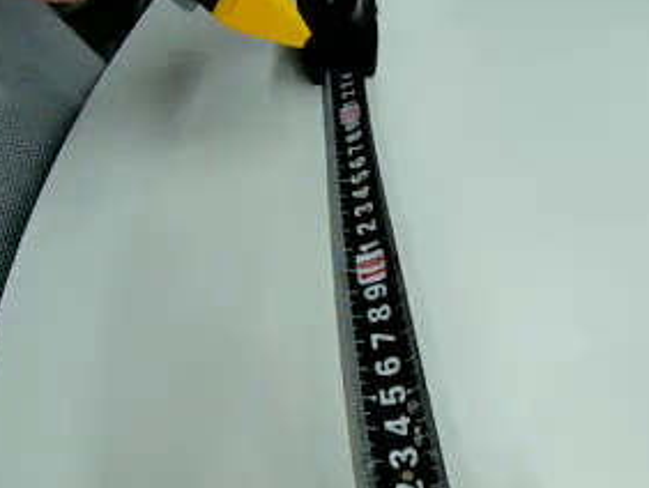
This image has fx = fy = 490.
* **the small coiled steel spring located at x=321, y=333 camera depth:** Not in frame.
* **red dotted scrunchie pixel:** Not in this picture.
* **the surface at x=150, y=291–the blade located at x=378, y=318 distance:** 10cm.
